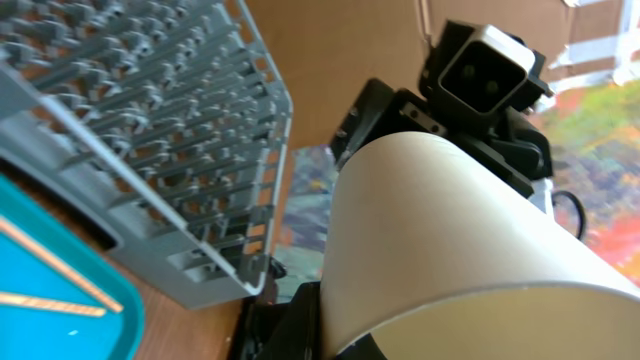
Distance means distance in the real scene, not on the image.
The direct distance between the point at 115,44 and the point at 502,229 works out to 46.8 centimeters.
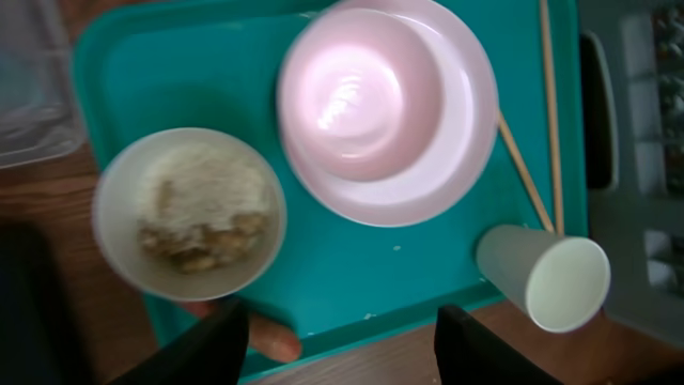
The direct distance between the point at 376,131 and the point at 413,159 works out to 4.7 centimeters.
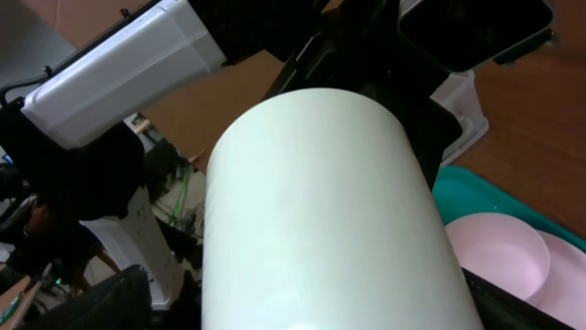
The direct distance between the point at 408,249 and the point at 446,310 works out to 1.3 centimeters.
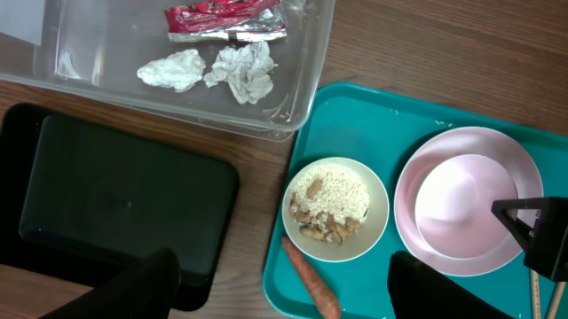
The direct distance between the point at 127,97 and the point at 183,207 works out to 15.2 centimeters.
